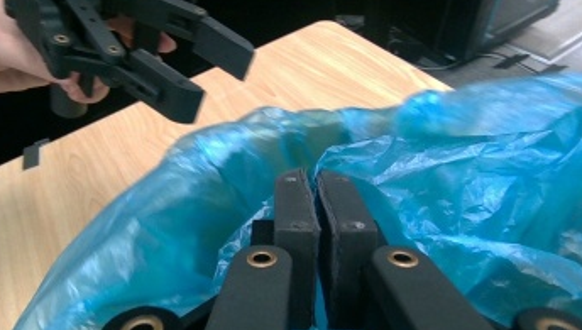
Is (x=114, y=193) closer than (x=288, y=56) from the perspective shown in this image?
Yes

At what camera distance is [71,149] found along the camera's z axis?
49.8cm

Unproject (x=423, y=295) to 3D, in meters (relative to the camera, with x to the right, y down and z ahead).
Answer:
(0.021, 0.021, 0.059)

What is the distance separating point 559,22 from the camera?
180.1cm

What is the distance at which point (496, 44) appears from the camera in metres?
1.643

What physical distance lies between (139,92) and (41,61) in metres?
0.077

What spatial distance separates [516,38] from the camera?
1738 mm

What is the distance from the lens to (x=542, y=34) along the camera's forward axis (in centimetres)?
174.0

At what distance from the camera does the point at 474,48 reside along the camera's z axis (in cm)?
152.6

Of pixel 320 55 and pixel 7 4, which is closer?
pixel 7 4

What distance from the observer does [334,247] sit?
0.076m

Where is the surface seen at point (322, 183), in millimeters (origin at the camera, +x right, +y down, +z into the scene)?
(8, 5, 100)

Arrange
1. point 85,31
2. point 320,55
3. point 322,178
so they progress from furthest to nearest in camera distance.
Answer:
point 320,55 > point 85,31 > point 322,178

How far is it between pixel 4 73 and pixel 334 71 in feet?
1.357

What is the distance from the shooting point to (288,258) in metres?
0.069

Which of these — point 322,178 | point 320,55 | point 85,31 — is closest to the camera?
point 322,178

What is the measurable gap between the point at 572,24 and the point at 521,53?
366 mm

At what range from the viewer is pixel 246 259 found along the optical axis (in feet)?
0.224

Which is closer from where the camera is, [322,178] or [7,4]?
[322,178]

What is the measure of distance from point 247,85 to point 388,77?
20.7 cm

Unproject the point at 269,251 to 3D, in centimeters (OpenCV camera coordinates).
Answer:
(-0.4, 1.7, 7.1)

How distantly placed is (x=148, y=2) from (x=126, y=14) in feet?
0.057
